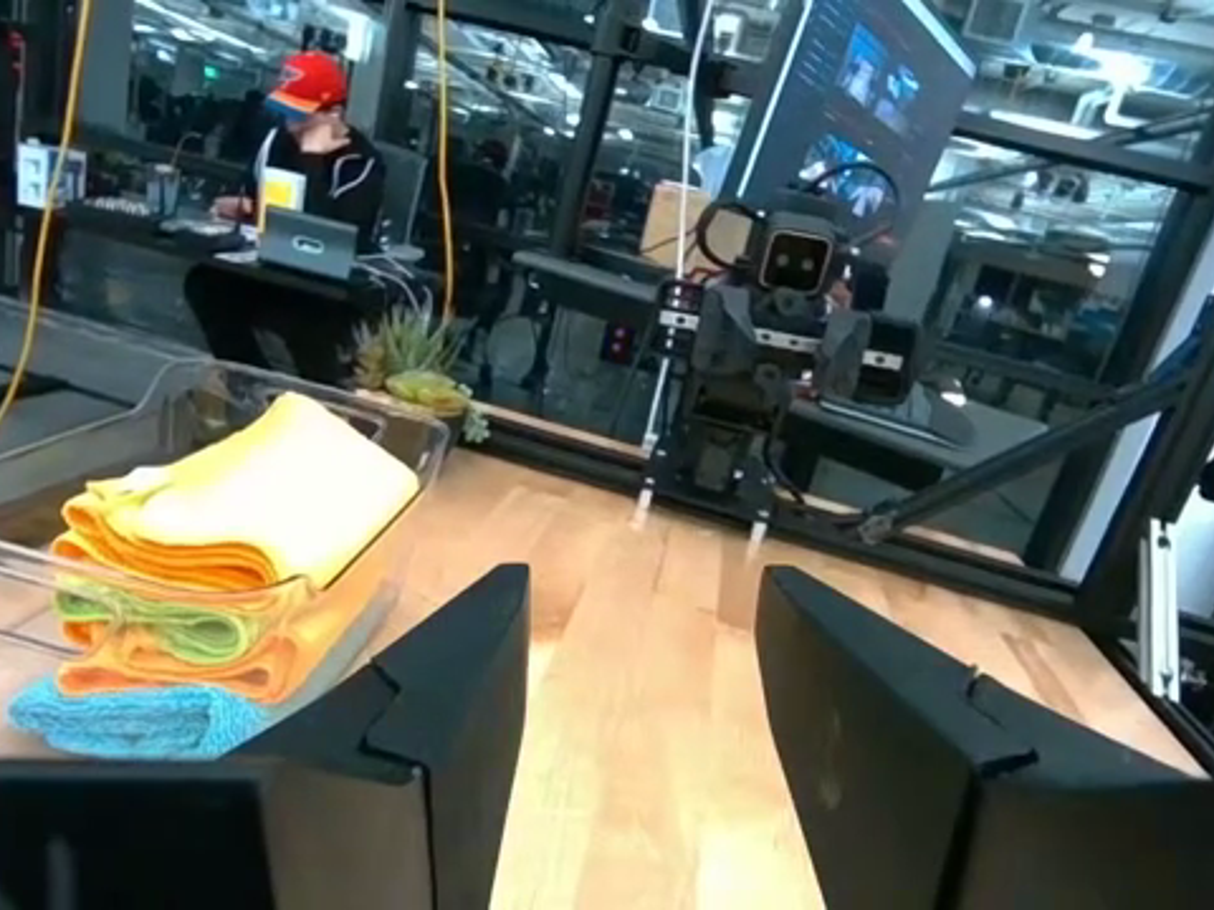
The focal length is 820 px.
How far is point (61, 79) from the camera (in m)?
1.818
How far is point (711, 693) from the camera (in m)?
0.461
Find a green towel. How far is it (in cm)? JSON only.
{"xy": [206, 635], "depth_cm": 32.5}
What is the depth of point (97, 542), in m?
0.327
